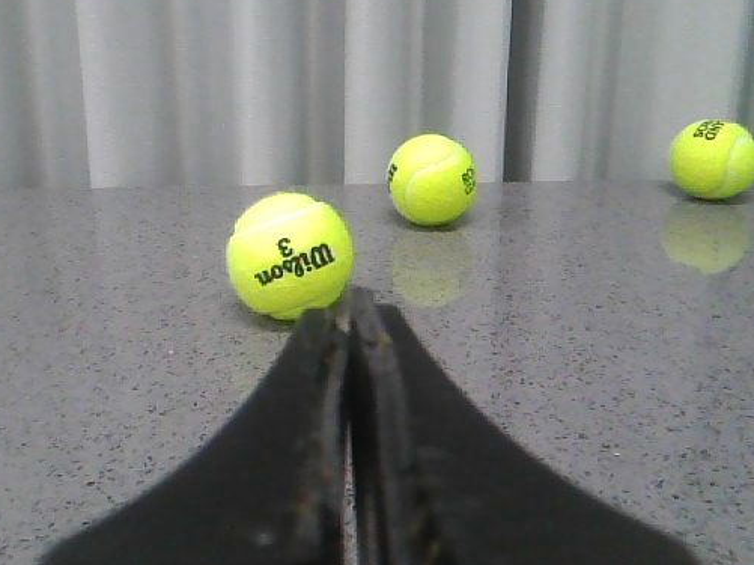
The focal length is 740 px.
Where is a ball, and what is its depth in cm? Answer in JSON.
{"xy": [289, 253], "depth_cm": 37.1}
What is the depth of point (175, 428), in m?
0.306
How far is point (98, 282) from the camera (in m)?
0.459
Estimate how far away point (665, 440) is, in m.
0.294
